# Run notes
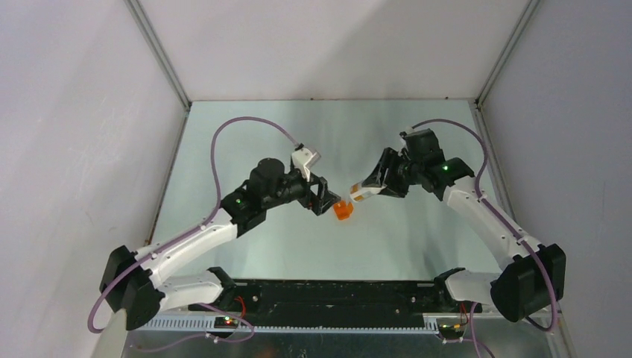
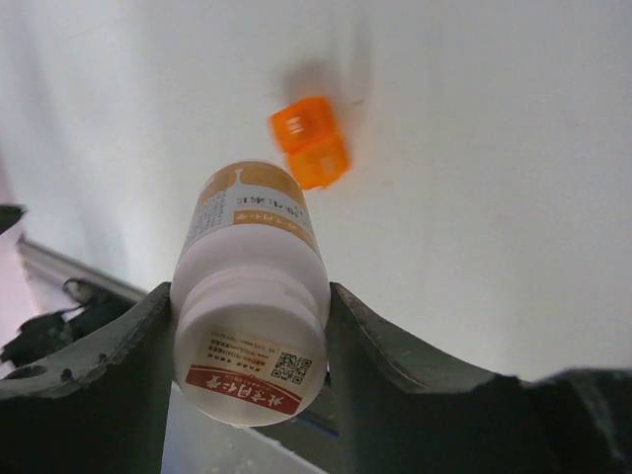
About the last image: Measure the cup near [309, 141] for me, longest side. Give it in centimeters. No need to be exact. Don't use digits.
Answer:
six centimetres
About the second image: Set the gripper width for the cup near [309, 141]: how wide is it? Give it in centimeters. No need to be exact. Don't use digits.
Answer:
four centimetres
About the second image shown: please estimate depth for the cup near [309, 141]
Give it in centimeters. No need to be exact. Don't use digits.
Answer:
twenty-nine centimetres
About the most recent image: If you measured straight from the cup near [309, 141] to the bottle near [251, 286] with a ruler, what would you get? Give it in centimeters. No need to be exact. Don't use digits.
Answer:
twenty centimetres
